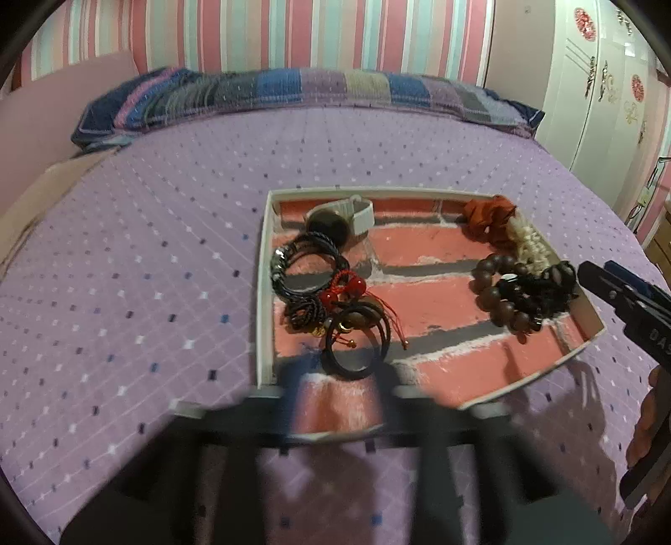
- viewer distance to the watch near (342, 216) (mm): 229
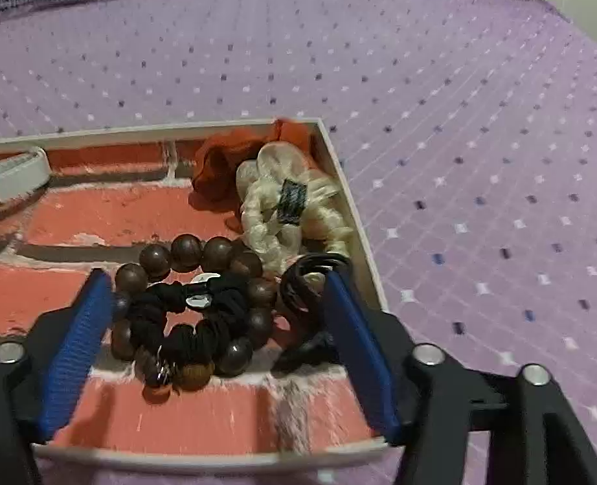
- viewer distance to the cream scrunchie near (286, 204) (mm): 238
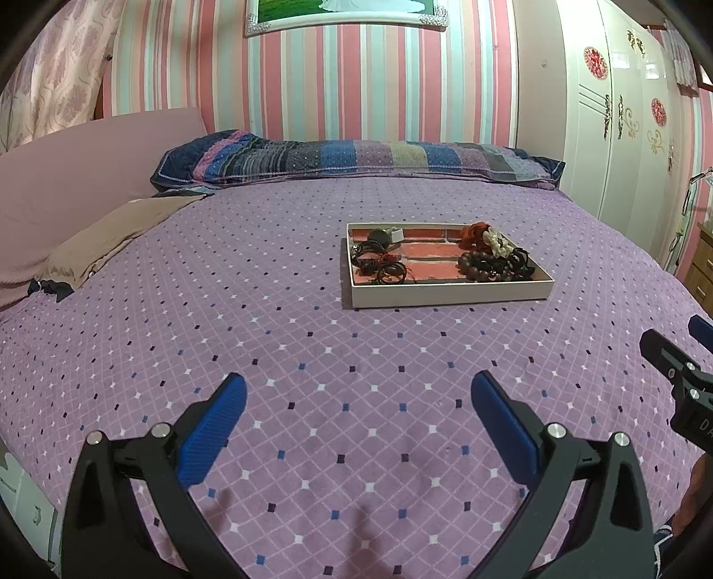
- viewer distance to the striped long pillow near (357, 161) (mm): 1140
